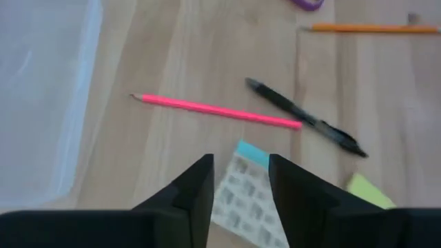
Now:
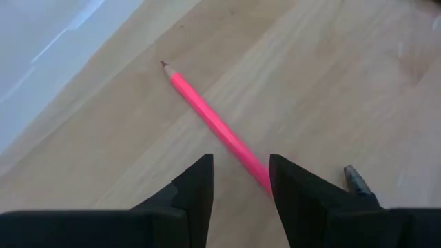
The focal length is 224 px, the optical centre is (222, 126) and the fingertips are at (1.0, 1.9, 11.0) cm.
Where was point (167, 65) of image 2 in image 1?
[134, 94]
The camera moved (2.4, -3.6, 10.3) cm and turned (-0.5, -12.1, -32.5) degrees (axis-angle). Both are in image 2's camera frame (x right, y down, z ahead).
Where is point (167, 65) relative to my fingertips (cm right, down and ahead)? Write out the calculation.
In image 1: (134, 94)
Lens distortion: small
Without the rotation = (134, 94) rotated by (0.5, 12.1, 32.5) degrees = (212, 66)
Disparity in x = 212 - 167 = 45 px
Pixels from centre = 212 - 222 = -10 px
Depth = (focal length * move right - pixels from centre * move ahead) / disparity = (224 * 2.4 - (-10) * 10.3) / 45 = (537.6 - (-103)) / 45 = 640.6 / 45 = 14.2 cm
Right of the camera = (x - centre x) * depth / focal length = (167 - 222) * 14.2 / 224 = -3.5 cm
Down from the camera = (y - centre y) * depth / focal length = (65 - 126) * 14.2 / 224 = -3.9 cm
Offset = (right, down, depth) - fingertips = (-3.5, -3.9, 14.2) - (1.0, 1.9, 11.0) = (-4.5, -5.8, 3.2) cm
Would the fingertips close on that exact spot? no
